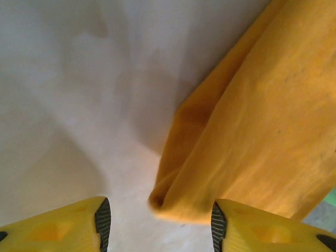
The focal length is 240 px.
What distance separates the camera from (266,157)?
0.449 feet

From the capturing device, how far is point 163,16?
0.231 ft

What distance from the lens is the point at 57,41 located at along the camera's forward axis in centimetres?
6.0

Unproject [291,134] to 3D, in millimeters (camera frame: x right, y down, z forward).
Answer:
(72, 5, 141)

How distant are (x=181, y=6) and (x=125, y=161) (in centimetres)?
6.0

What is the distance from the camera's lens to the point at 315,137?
0.160 meters

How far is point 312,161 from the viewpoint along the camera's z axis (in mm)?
174

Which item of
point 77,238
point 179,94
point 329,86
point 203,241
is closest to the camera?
point 77,238

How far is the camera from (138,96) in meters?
0.081

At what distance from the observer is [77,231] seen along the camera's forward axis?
65 millimetres

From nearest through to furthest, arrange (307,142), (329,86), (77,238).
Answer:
(77,238) → (329,86) → (307,142)

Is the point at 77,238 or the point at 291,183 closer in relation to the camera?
the point at 77,238

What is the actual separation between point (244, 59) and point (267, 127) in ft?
0.148

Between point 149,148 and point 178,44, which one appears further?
point 149,148

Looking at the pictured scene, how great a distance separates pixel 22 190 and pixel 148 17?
0.070m

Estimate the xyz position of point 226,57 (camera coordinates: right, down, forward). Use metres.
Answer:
(0.022, -0.026, 0.091)

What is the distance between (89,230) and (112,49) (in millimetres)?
56

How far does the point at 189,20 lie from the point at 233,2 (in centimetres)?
1.8

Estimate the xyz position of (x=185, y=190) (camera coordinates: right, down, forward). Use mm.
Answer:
(7, 25, 93)

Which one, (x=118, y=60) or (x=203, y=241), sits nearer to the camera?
(x=118, y=60)

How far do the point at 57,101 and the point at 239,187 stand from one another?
0.352 ft

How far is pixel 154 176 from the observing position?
11.1 centimetres

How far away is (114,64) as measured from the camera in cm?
7.0
